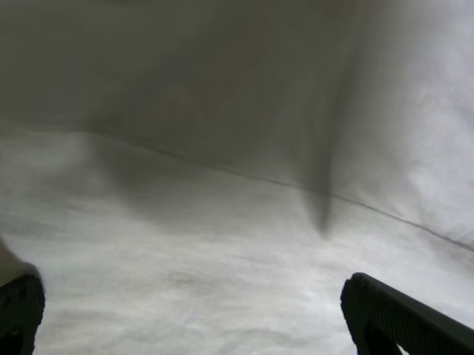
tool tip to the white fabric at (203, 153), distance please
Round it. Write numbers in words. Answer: four centimetres
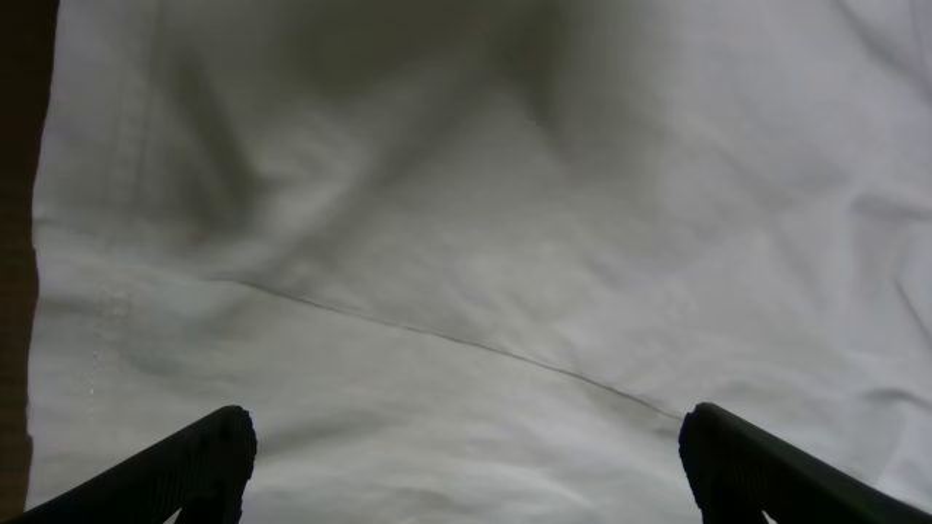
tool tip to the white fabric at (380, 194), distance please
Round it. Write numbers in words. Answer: eight centimetres
